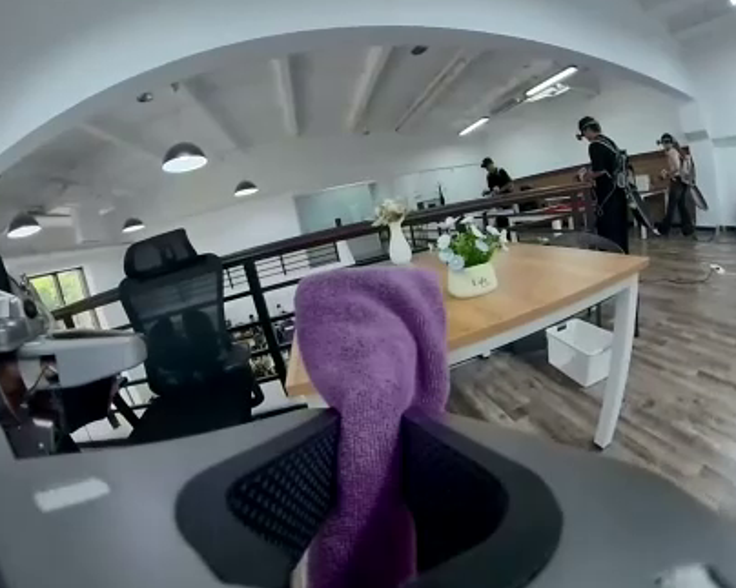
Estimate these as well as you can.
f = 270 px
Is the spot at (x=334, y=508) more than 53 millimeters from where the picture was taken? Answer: Yes
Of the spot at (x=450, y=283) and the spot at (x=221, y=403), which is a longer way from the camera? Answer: The spot at (x=221, y=403) lies farther out.
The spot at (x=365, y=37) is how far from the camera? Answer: Roughly 1279 millimeters.
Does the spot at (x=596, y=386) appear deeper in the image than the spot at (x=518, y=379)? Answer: No
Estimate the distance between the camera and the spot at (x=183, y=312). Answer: Somewhere near 1111 millimeters.
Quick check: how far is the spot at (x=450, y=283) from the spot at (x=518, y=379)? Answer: Straight line: 1078 millimeters.
